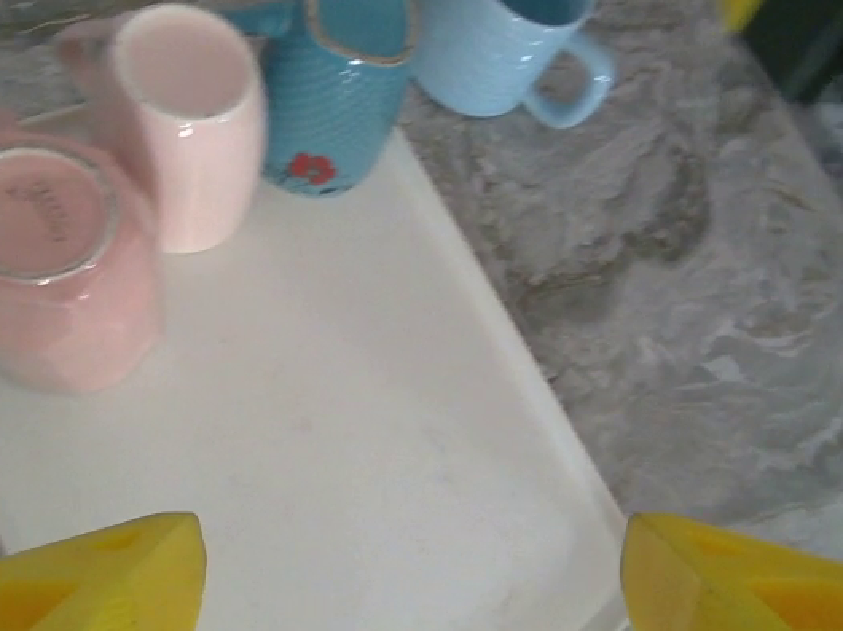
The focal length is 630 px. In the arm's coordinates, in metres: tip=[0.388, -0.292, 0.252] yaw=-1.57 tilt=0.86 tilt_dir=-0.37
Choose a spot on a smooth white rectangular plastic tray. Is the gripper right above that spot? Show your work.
Smooth white rectangular plastic tray: pixel (367, 472)
Spot straight below the gripper: (225, 538)
Error right in the image ~ 0.069 m
Error up in the image ~ 0.033 m
Image right, in the arm's axes = (cos(yaw), sin(yaw)) = (cos(-1.57), sin(-1.57)) = (0.001, -1.000)
Image up, in the arm's axes = (-sin(yaw), cos(yaw)) = (1.000, 0.001)
Move = error right * image right + error up * image up = 0.069 * (0.001, -1.000) + 0.033 * (1.000, 0.001) = (0.033, -0.069) m
New position = tip + move = (0.388, -0.292) + (0.033, -0.069) = (0.421, -0.361) m
Distance to move = sqrt(0.033**2 + (-0.069)**2) = 0.076 m
Lined up (within 0.02 m)? 0.076 >= 0.02, so no
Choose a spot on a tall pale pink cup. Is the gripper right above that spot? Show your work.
Tall pale pink cup: pixel (190, 121)
Spot straight below the gripper: (225, 538)
Error right in the image ~ -0.040 m
Error up in the image ~ 0.146 m
Image right, in the arm's axes = (cos(yaw), sin(yaw)) = (cos(-1.57), sin(-1.57)) = (0.001, -1.000)
Image up, in the arm's axes = (-sin(yaw), cos(yaw)) = (1.000, 0.001)
Move = error right * image right + error up * image up = -0.040 * (0.001, -1.000) + 0.146 * (1.000, 0.001) = (0.146, 0.040) m
New position = tip + move = (0.388, -0.292) + (0.146, 0.040) = (0.534, -0.252) m
Distance to move = sqrt(0.146**2 + 0.040**2) = 0.151 m
Lined up (within 0.02 m)? 0.151 >= 0.02, so no
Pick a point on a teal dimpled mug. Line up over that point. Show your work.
Teal dimpled mug: pixel (340, 82)
Spot straight below the gripper: (225, 538)
Error right in the image ~ 0.019 m
Error up in the image ~ 0.189 m
Image right, in the arm's axes = (cos(yaw), sin(yaw)) = (cos(-1.57), sin(-1.57)) = (0.001, -1.000)
Image up, in the arm's axes = (-sin(yaw), cos(yaw)) = (1.000, 0.001)
Move = error right * image right + error up * image up = 0.019 * (0.001, -1.000) + 0.189 * (1.000, 0.001) = (0.189, -0.019) m
New position = tip + move = (0.388, -0.292) + (0.189, -0.019) = (0.577, -0.311) m
Distance to move = sqrt(0.189**2 + (-0.019)**2) = 0.190 m
Lined up to begin with (within 0.02 m)? 0.190 >= 0.02, so no
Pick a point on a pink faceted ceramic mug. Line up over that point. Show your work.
Pink faceted ceramic mug: pixel (32, 273)
Spot straight below the gripper: (225, 538)
Error right in the image ~ -0.079 m
Error up in the image ~ 0.076 m
Image right, in the arm's axes = (cos(yaw), sin(yaw)) = (cos(-1.57), sin(-1.57)) = (0.001, -1.000)
Image up, in the arm's axes = (-sin(yaw), cos(yaw)) = (1.000, 0.001)
Move = error right * image right + error up * image up = -0.079 * (0.001, -1.000) + 0.076 * (1.000, 0.001) = (0.076, 0.079) m
New position = tip + move = (0.388, -0.292) + (0.076, 0.079) = (0.464, -0.213) m
Distance to move = sqrt(0.076**2 + 0.079**2) = 0.110 m
Lined up to begin with (within 0.02 m)? 0.110 >= 0.02, so no
